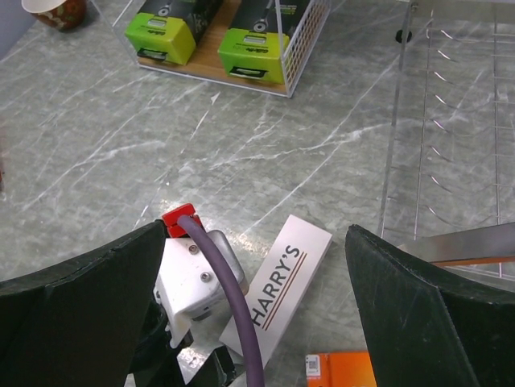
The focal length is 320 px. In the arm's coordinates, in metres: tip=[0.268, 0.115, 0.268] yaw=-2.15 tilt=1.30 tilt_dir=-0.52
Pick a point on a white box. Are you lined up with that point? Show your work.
White box: at (279, 284)
Going straight down, the gripper lands at: (297, 289)
Error right in the image ≈ -0.020 m
Error up in the image ≈ 0.006 m
Image right, in the arm's axes = (cos(yaw), sin(yaw)) = (cos(-2.15), sin(-2.15)) = (-0.547, -0.837)
Image up, in the arm's axes = (-sin(yaw), cos(yaw)) = (0.837, -0.547)
Move = error right * image right + error up * image up = -0.020 * (-0.547, -0.837) + 0.006 * (0.837, -0.547) = (0.016, 0.013) m
Target = tip + move = (0.268, 0.115) + (0.016, 0.013) = (0.284, 0.128) m
Distance to move = sqrt(0.016^2 + 0.013^2) = 0.021 m
Lined up (within 0.02 m)? 0.021 >= 0.02, so no
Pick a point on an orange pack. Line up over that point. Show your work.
Orange pack: at (336, 368)
Going straight down, the gripper lands at: (297, 289)
Error right in the image ≈ 0.037 m
Error up in the image ≈ -0.079 m
Image right, in the arm's axes = (cos(yaw), sin(yaw)) = (cos(-2.15), sin(-2.15)) = (-0.547, -0.837)
Image up, in the arm's axes = (-sin(yaw), cos(yaw)) = (0.837, -0.547)
Move = error right * image right + error up * image up = 0.037 * (-0.547, -0.837) + (-0.079) * (0.837, -0.547) = (-0.086, 0.012) m
Target = tip + move = (0.268, 0.115) + (-0.086, 0.012) = (0.182, 0.127) m
Distance to move = sqrt((-0.086)^2 + 0.012^2) = 0.087 m
Lined up already (within 0.02 m)? 0.087 >= 0.02, so no
